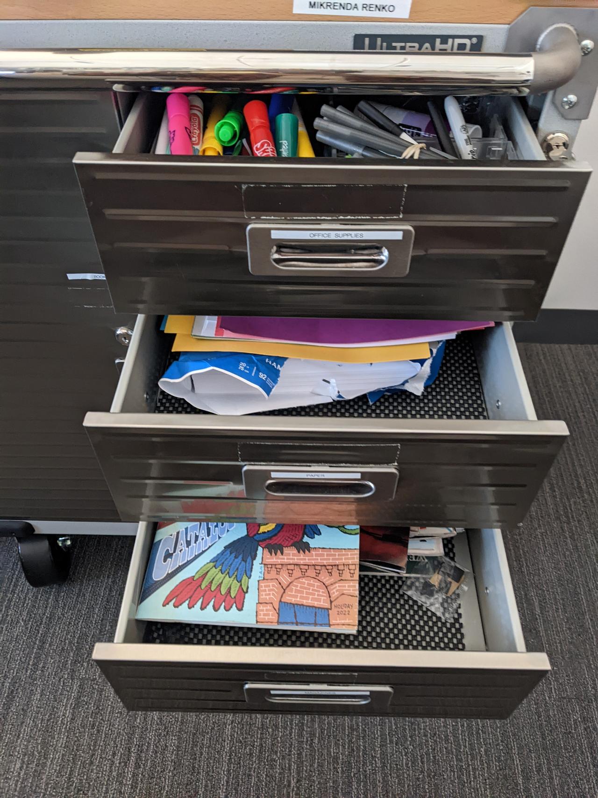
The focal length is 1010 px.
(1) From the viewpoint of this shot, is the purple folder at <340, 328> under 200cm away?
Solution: yep
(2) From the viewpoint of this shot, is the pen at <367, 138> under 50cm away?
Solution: nope
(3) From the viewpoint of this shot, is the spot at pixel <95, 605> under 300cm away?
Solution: yep
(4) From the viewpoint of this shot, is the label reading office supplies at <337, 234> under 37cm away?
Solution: nope
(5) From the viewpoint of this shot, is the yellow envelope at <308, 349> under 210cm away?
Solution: yep
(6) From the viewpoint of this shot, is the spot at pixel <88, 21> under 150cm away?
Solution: yep
